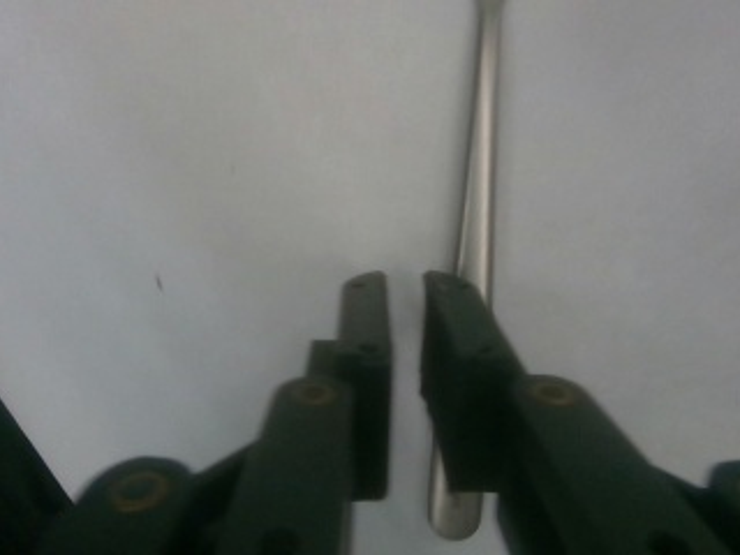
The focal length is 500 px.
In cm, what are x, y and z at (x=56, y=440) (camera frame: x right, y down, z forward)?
(-8.6, 4.5, 13.6)

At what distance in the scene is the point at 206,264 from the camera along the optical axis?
0.420ft

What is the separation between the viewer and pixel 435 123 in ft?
0.395

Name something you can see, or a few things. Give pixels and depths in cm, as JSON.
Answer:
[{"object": "fork", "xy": [475, 218], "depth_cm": 12.1}]

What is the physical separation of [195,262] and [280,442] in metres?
0.080

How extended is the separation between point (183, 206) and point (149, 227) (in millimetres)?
11

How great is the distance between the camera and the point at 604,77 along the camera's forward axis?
0.381 feet

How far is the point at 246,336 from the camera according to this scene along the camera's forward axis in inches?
5.04

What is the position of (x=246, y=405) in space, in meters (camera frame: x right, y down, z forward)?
(-0.032, 0.033, 0.129)

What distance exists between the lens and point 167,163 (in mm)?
127

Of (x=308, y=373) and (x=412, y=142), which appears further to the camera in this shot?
(x=412, y=142)

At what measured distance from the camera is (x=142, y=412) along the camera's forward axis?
13.3 centimetres

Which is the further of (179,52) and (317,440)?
(179,52)

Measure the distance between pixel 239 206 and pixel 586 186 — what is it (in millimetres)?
84

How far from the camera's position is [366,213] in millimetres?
123

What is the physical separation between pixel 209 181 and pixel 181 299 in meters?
0.031

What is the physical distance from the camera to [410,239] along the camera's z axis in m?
0.123

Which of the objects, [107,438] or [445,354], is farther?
[107,438]
